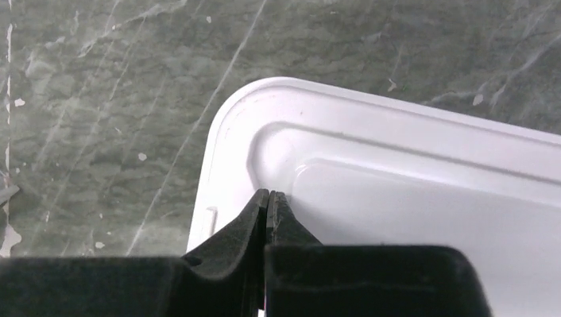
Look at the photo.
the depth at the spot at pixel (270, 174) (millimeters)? Approx. 166 mm
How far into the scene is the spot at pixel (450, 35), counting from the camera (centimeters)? Approx. 28.9 cm
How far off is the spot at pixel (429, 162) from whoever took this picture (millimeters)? Approx. 168 mm
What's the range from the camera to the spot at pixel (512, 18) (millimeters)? Approx. 287 mm
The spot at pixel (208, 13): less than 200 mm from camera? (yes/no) No
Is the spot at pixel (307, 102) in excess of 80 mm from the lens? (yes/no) Yes
